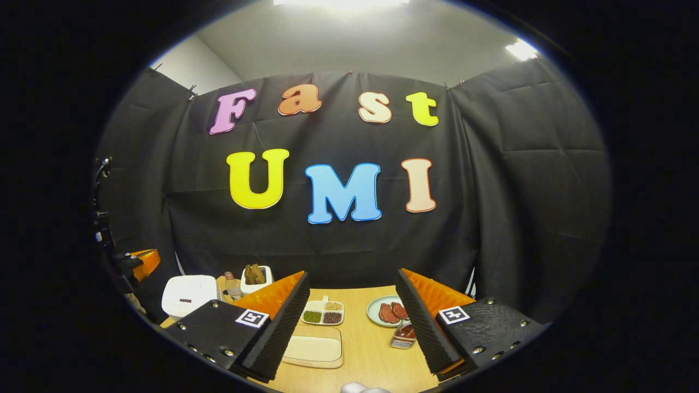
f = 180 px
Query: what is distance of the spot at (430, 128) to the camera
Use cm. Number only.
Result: 92.9
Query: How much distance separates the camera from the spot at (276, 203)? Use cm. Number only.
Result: 77.9
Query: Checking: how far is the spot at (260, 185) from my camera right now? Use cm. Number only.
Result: 76.5
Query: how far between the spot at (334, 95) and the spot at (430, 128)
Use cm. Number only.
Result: 60.8
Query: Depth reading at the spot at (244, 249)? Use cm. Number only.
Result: 75.2
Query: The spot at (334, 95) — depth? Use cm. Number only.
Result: 83.3
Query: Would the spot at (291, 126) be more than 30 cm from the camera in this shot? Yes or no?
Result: Yes.
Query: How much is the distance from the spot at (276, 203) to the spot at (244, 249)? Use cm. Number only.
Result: 32.3
